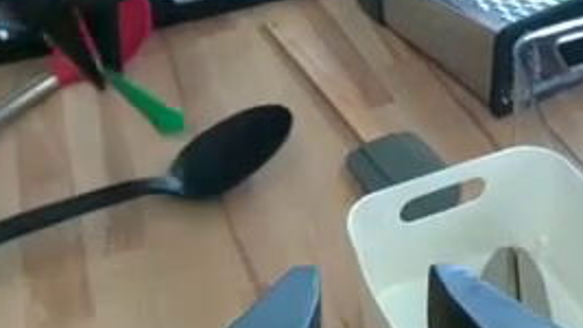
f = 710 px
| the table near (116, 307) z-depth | 45 centimetres |
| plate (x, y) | No plate visible |
